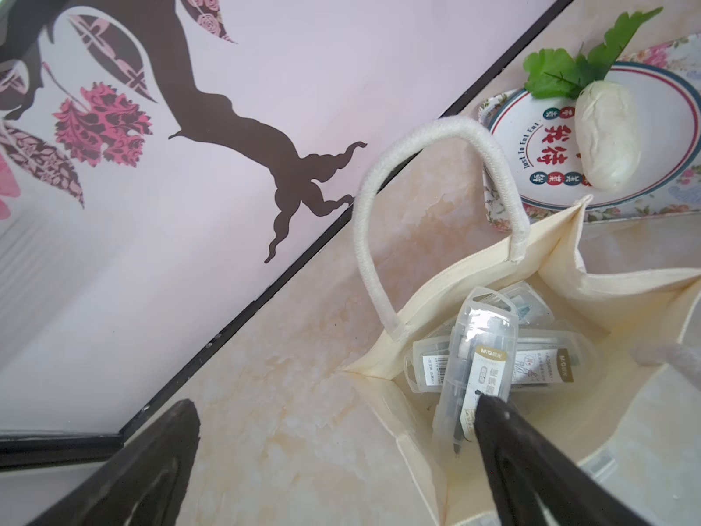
Let me know the depth of the point at column 579, row 112.
Options: 24 cm | 17 cm | 34 cm
34 cm
Estimate depth: the point at column 9, row 268.
Options: 81 cm | 31 cm | 19 cm | 50 cm
31 cm
distance camera the point at column 415, row 243
Options: 42 cm | 102 cm | 66 cm
42 cm
Along the viewing direction, how far away is the point at column 346, row 195?
Options: 32 cm | 20 cm | 51 cm | 81 cm
51 cm
For this image, is the point at column 347, row 470 less than 80 cm away from the camera?
Options: Yes | No
Yes
The point at column 352, row 316 is how far from the camera?
Options: 42 cm | 306 cm | 82 cm | 158 cm
42 cm
Please tell me the depth of the point at column 543, row 16 as seen from the camera.
Options: 27 cm | 49 cm | 90 cm | 164 cm
49 cm
What's the length of the vector from the point at column 579, row 112 to the point at column 9, row 268?
Options: 67 cm | 31 cm
67 cm
